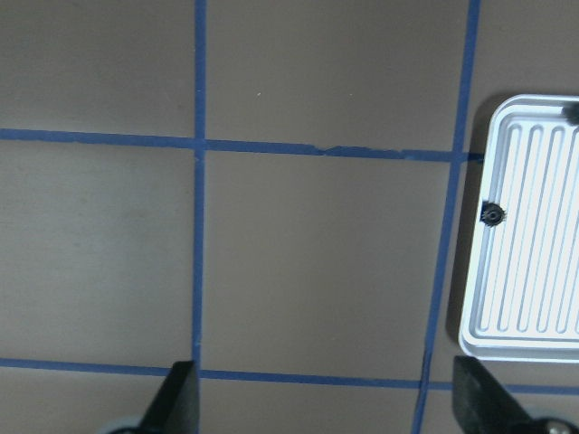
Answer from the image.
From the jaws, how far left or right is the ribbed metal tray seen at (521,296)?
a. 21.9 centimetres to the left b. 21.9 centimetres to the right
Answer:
b
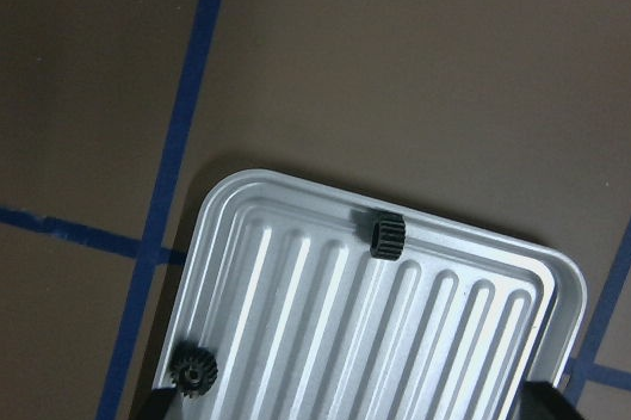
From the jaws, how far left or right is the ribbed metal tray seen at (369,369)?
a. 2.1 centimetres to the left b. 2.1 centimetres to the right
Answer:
b
